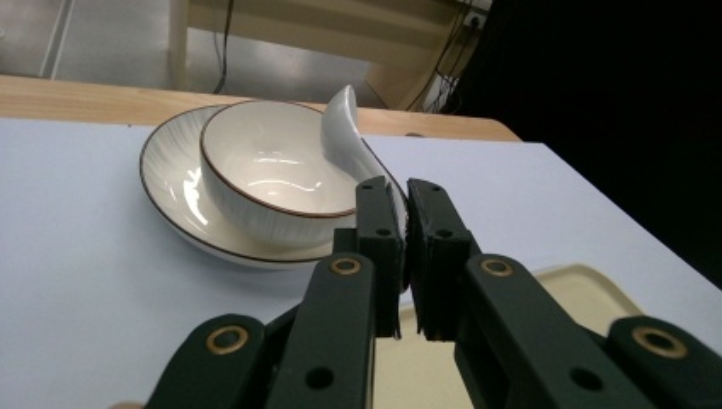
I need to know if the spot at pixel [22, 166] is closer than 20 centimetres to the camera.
No.

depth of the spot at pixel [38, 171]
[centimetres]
25.0 centimetres.

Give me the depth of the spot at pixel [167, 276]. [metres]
0.224 metres.

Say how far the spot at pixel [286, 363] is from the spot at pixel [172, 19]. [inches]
69.1 inches.

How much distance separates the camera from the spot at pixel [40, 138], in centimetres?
27.1 centimetres.

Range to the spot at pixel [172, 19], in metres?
1.454 metres.

